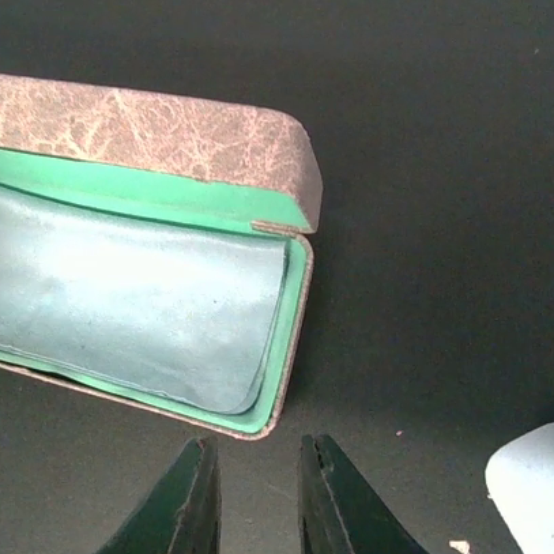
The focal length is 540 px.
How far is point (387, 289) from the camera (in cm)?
17.7
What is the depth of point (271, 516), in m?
0.170
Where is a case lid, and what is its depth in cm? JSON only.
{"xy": [232, 162], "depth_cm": 11.0}
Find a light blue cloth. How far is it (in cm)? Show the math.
Position in the image: (157, 308)
Opposite edges: (68, 367), (101, 213)
Span in the image = √((101 − 68)² + (367 − 213)²) = 157 px
True span ≈ 5.7 cm
Depth = focal length × true span ÷ span in the image = 540 × 5.7 ÷ 157 = 19.6 cm
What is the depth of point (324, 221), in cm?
18.6
